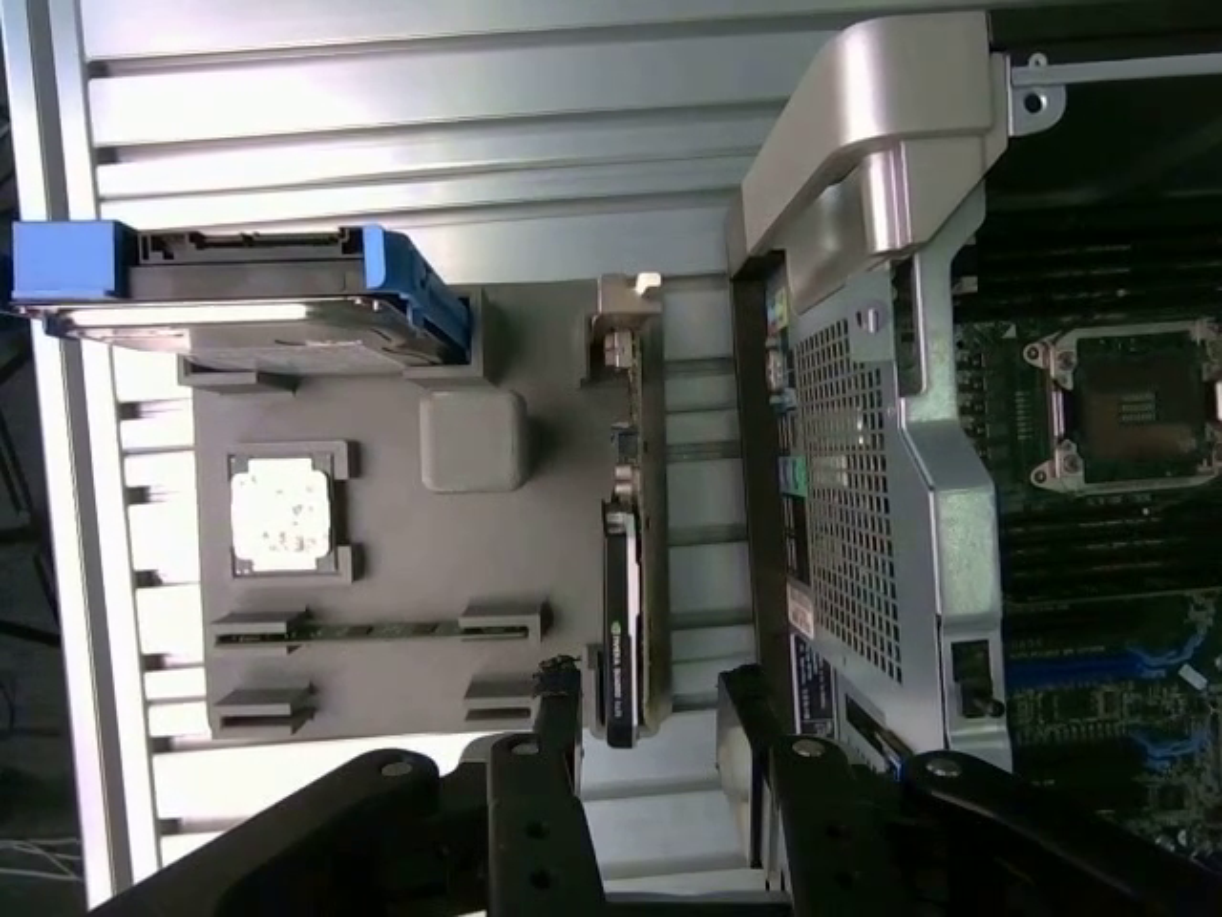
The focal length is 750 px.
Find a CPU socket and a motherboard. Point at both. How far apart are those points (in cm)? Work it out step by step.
CPU socket: at (1131, 386), depth ≈ 33.8 cm
Motherboard: at (1089, 310), depth ≈ 33.7 cm
Difference across the image ≈ 4.0 cm
Depth difference = 33.8 − 33.7 = 0.1 cm
Distance = √(difference across the image² + depth difference²) = √(4.0² + 0.1²) = 4.0 cm
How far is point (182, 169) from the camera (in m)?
0.35
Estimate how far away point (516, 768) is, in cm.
9.9
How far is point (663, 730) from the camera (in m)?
0.36
